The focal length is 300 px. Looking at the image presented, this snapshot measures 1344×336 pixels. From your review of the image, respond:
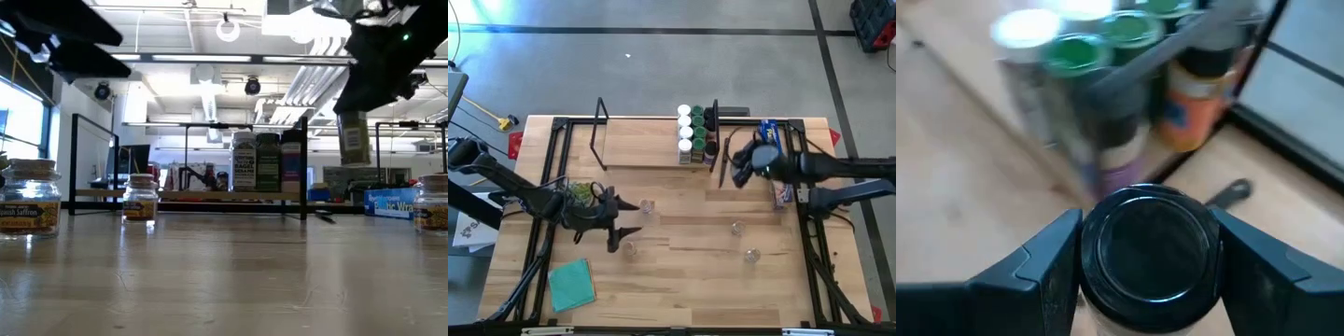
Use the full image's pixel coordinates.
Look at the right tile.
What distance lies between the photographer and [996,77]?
0.339 metres

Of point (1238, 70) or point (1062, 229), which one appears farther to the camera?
point (1238, 70)

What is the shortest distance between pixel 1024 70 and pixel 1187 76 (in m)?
0.116

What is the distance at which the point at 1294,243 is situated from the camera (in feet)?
0.951

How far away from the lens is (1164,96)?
9.83 inches

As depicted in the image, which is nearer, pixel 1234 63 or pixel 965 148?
pixel 1234 63

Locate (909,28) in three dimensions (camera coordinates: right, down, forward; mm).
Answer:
(-269, -178, 383)

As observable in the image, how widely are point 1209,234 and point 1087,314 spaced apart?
201mm

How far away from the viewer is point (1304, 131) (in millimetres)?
1407

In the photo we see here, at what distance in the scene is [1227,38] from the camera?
0.203m

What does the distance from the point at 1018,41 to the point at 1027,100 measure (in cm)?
4.6

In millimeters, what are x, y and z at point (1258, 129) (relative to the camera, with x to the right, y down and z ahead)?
(158, -44, 345)

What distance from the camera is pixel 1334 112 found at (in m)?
1.481

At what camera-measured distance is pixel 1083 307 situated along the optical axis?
25.5cm

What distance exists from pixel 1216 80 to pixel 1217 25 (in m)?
0.045

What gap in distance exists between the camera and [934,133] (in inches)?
13.76

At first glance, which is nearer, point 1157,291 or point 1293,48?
point 1157,291

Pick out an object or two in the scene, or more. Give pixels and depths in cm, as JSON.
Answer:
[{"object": "dark-lidded jar", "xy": [1149, 244], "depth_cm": 8.7}]
